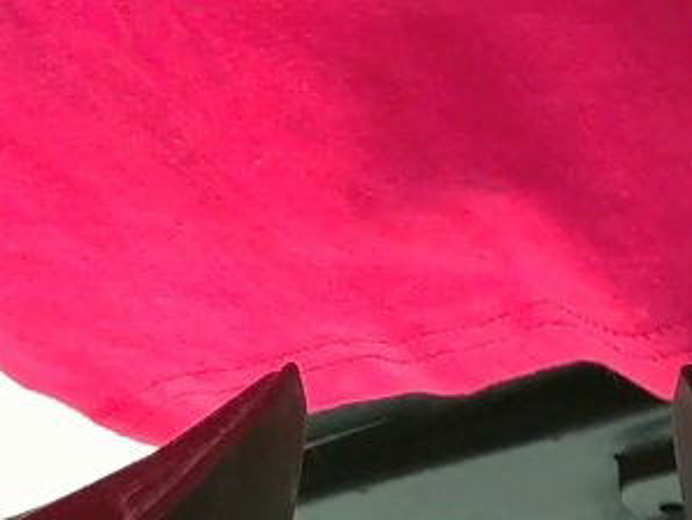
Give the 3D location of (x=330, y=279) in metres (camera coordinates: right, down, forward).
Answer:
(-0.002, 0.004, 0.167)

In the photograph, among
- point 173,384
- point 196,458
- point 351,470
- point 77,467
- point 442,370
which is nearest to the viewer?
point 196,458

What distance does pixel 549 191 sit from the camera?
136mm

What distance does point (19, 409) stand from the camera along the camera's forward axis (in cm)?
24.5

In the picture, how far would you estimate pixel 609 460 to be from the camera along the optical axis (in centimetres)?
20.4

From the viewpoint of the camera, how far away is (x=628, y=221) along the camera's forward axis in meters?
0.137

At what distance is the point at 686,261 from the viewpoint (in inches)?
5.52

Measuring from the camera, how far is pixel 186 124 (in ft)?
0.485

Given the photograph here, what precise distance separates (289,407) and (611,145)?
0.205ft

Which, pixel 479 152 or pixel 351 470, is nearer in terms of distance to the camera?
pixel 479 152

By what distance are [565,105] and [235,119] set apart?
2.00 inches

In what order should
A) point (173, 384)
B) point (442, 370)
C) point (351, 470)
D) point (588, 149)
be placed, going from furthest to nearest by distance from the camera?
point (351, 470), point (173, 384), point (442, 370), point (588, 149)

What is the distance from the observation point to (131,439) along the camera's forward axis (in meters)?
0.248

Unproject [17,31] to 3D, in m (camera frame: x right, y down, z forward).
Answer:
(-0.047, -0.033, 0.140)

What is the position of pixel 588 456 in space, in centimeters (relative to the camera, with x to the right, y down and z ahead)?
(5.6, 4.5, 20.4)

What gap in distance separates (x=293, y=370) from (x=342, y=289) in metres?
0.024

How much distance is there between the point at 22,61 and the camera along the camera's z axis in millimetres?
145

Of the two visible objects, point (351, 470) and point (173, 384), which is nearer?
point (173, 384)

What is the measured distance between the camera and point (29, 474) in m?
0.278

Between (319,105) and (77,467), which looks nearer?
(319,105)

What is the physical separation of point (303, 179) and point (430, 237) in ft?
0.075

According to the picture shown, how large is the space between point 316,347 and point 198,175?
0.046 metres

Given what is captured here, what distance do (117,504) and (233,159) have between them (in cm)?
7.0
